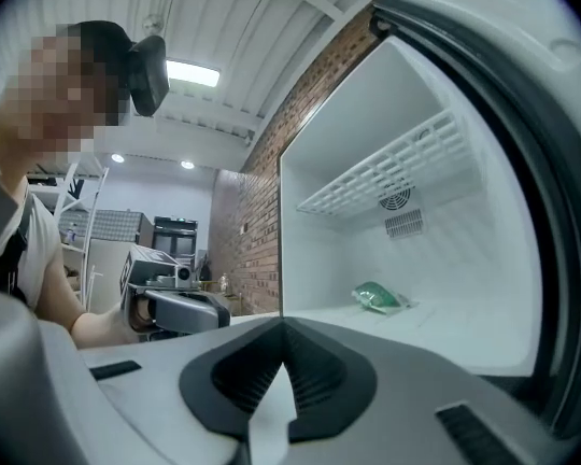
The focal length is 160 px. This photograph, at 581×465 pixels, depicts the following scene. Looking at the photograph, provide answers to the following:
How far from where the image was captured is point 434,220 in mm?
268

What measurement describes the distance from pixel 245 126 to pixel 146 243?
2.723 meters

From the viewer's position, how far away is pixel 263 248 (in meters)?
1.452

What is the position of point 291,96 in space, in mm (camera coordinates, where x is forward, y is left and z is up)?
(1307, -13, 1304)

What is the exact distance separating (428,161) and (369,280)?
293 millimetres

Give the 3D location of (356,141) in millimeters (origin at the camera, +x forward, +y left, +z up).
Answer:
(346, -158, 215)

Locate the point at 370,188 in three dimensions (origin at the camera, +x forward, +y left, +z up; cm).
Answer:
(31.7, -16.7, 9.1)

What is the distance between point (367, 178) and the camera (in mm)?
281

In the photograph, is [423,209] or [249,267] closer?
[423,209]

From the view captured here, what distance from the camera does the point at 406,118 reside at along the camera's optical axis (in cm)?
26.1

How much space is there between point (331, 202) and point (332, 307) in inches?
9.83

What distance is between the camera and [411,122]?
263 millimetres

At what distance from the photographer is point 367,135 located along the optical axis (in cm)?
32.4

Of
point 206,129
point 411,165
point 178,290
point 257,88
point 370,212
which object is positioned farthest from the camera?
point 206,129

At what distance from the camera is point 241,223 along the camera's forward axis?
7.059ft

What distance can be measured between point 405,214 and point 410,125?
0.197 m

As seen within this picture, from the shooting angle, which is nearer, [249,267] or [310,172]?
[310,172]

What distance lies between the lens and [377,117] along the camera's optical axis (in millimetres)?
278

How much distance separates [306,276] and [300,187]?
23.4 cm

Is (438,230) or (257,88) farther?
(257,88)

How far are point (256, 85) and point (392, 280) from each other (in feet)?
7.853

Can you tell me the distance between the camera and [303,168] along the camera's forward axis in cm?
46.0

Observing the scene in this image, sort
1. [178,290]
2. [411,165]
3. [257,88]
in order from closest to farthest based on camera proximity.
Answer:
[178,290] → [411,165] → [257,88]
